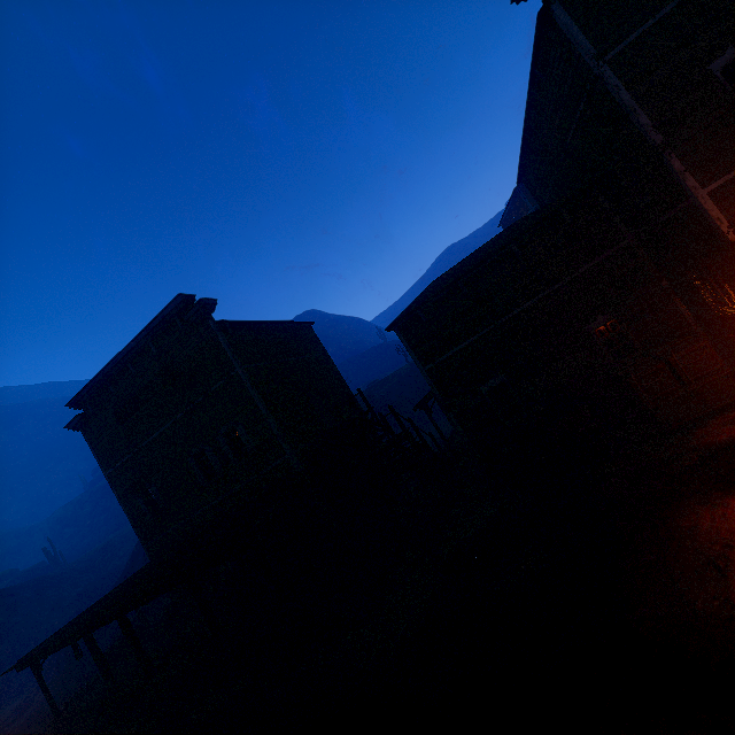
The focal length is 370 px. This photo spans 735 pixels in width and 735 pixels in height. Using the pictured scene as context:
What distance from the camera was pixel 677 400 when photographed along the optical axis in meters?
9.91

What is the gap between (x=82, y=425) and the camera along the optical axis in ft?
59.5

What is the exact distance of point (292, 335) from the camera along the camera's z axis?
19.8m

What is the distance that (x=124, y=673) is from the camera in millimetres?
15352

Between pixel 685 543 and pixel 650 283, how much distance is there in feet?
27.5

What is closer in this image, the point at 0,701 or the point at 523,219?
the point at 523,219

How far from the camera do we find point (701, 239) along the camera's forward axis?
9.51 meters

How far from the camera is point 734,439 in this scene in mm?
8227

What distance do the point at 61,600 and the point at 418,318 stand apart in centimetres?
5244

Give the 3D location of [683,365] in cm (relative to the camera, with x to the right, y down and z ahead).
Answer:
(845, -5, 982)

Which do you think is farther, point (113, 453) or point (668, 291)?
point (113, 453)

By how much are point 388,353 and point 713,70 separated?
65971 mm

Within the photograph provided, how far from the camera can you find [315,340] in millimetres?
21812

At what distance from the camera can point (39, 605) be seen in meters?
39.6

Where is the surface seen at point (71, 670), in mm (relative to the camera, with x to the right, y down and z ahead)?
(-20243, 20715, 25156)

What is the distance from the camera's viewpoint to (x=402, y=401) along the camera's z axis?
40188mm

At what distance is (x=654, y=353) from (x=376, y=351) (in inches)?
2499

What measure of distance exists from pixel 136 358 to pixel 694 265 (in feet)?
68.3

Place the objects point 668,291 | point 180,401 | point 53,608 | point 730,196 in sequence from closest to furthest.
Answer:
point 730,196, point 668,291, point 180,401, point 53,608

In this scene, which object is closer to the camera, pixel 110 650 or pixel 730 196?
pixel 730 196

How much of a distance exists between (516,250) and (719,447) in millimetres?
7779

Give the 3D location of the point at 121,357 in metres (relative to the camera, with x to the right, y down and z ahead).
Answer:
(-11.02, -0.44, 16.44)

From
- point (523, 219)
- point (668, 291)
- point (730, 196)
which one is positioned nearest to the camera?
point (730, 196)
